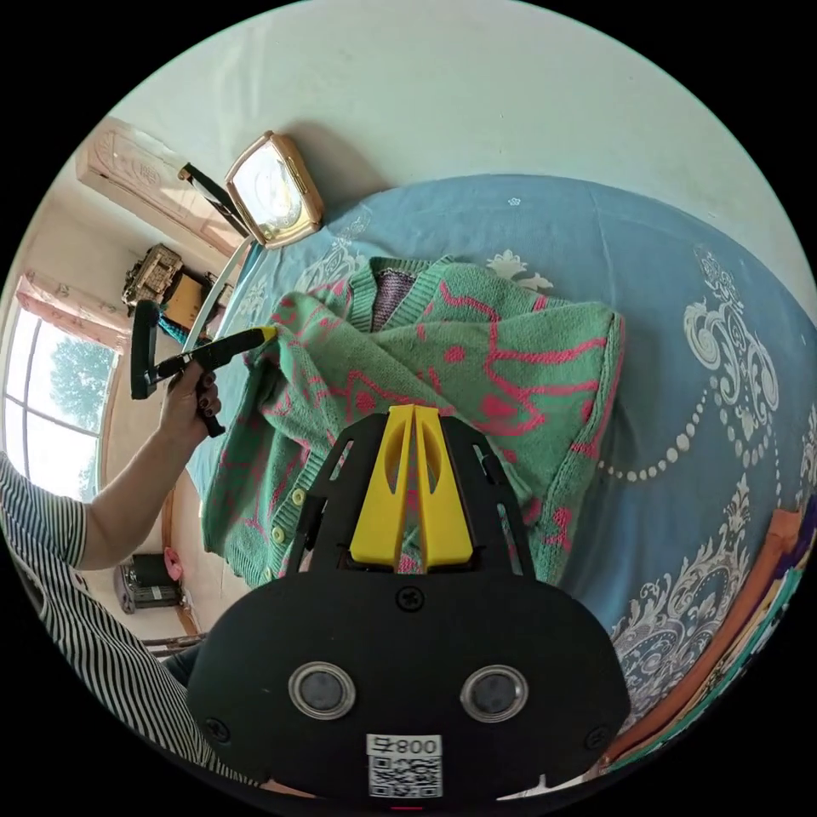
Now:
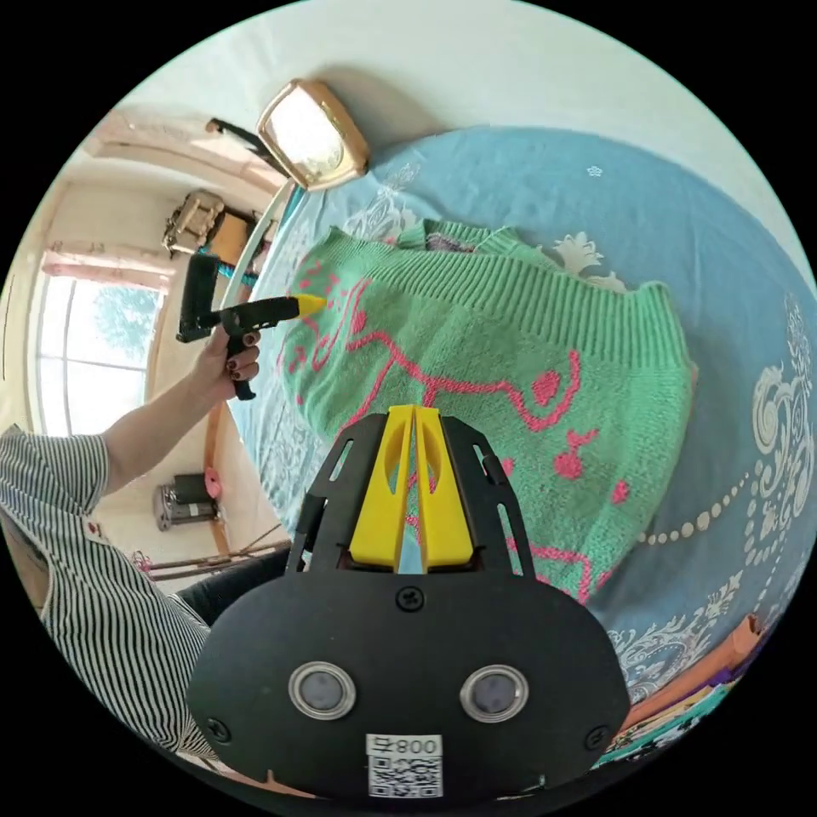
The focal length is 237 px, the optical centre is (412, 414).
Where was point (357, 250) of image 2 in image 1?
[315, 294]
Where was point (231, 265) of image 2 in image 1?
[186, 329]
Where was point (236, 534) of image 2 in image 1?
[203, 617]
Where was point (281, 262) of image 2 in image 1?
[239, 315]
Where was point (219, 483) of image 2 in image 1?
[180, 565]
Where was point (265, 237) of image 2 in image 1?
[218, 301]
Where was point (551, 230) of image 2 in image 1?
[483, 253]
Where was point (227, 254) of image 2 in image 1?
[182, 316]
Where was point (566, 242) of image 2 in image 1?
[496, 259]
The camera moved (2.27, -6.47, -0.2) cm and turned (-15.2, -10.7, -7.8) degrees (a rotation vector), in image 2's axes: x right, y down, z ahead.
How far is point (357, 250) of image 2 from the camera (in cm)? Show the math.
In image 1: (315, 294)
Lens distortion: too large to triangulate
Depth ≈ 32.1 cm
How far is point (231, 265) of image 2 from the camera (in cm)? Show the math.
In image 1: (186, 329)
Lens distortion: too large to triangulate
Depth ≈ 144.3 cm
